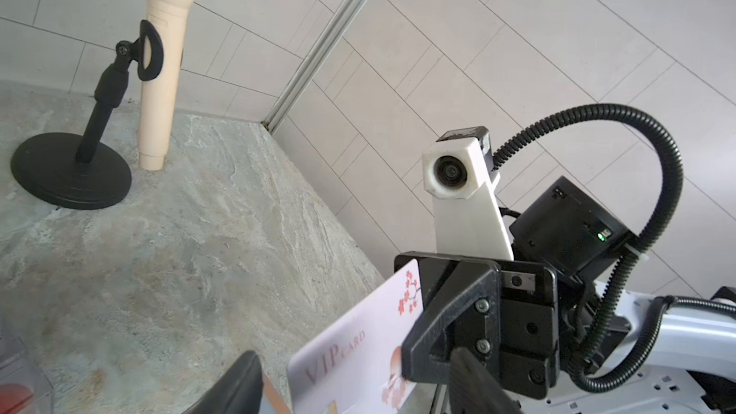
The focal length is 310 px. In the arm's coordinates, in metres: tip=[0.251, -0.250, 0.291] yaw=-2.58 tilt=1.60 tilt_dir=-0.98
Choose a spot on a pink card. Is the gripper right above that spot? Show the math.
Pink card: pixel (358, 354)
Where the gripper would land: (318, 395)
Offset right in the image ~ 0.013 m
Offset up in the image ~ 0.017 m
Image right, in the arm's axes = (cos(yaw), sin(yaw)) = (cos(-2.58), sin(-2.58)) = (-0.846, -0.533)
Image up, in the arm's axes = (-sin(yaw), cos(yaw)) = (0.533, -0.846)
Move = offset right * image right + offset up * image up = 0.013 * (-0.846, -0.533) + 0.017 * (0.533, -0.846) = (-0.002, -0.021) m
New position = tip + move = (0.251, -0.250) + (-0.002, -0.021) = (0.249, -0.271) m
Length of the move = sqrt((-0.002)**2 + (-0.021)**2) = 0.021 m
Lined up (within 0.02 m)? 0.021 >= 0.02, so no
